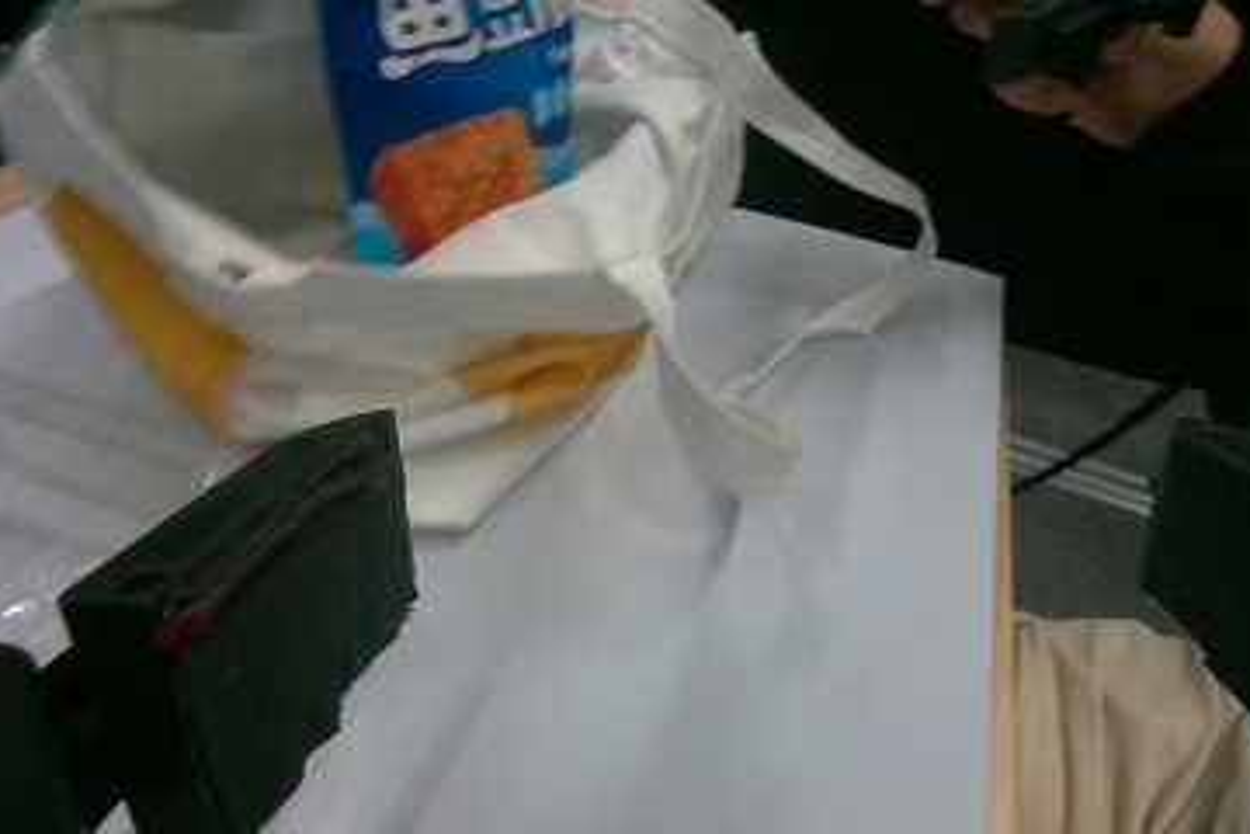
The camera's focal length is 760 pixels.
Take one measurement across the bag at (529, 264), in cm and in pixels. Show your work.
Real span ~ 35.4 cm
Edge pixels: (78, 264), (925, 264)
Apparent span = 925 - 78 = 847 px
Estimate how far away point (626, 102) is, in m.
0.374
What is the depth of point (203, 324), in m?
0.239
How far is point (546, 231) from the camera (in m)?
0.293
